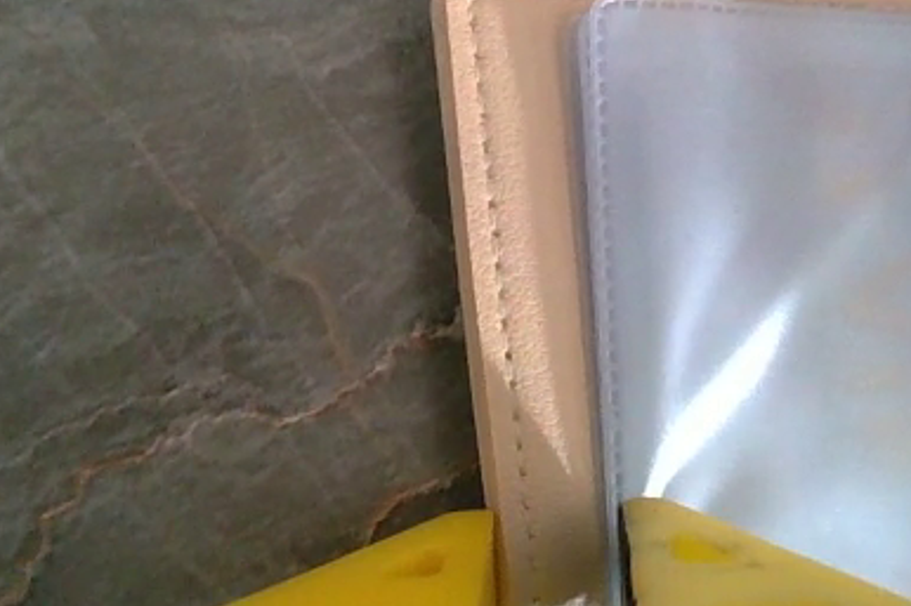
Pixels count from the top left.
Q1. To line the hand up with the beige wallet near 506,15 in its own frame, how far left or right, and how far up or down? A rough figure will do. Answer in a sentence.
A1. The in-plane displacement from the gripper axis to the beige wallet near 506,15 amounts to 1 cm left and 5 cm up.

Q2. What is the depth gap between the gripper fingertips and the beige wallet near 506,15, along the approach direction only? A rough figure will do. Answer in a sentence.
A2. The approach-axis offset between the TCP and the beige wallet near 506,15 is 3 cm.

